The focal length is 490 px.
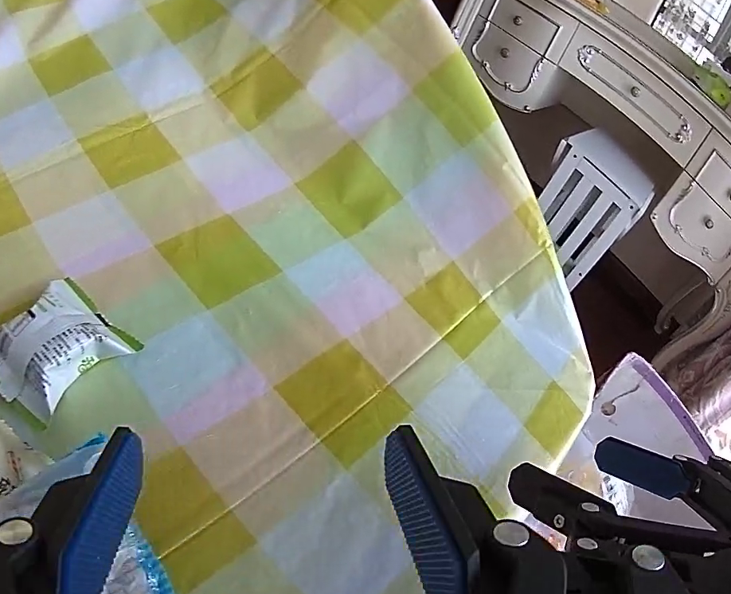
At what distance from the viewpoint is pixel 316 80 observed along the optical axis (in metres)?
0.341

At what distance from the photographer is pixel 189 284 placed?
26.0cm

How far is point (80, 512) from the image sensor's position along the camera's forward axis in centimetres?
6.7

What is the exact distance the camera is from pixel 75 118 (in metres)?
0.294

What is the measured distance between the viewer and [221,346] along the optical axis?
0.245 m

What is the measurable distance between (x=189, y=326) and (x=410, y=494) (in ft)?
0.606

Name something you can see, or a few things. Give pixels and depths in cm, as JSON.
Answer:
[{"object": "white dressing table", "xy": [653, 103], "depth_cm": 107.9}, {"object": "white stool", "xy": [590, 201], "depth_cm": 112.7}, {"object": "white-green packet", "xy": [47, 351], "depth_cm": 17.5}, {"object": "checked table", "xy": [230, 121], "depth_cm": 34.4}]

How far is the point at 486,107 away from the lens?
0.329m

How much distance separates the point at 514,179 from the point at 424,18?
0.133m

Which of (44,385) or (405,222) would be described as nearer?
(44,385)

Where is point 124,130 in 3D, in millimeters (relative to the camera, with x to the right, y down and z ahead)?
(-166, -122, 305)

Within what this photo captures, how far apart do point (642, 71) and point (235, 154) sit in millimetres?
1224

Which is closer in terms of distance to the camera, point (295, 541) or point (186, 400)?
point (295, 541)

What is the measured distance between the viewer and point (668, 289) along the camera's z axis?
1.642 metres

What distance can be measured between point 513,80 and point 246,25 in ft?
3.727

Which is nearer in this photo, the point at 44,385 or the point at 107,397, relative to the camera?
the point at 44,385

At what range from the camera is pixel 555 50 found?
1.167 m

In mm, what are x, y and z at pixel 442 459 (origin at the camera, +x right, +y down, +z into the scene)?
(44, 86, 253)
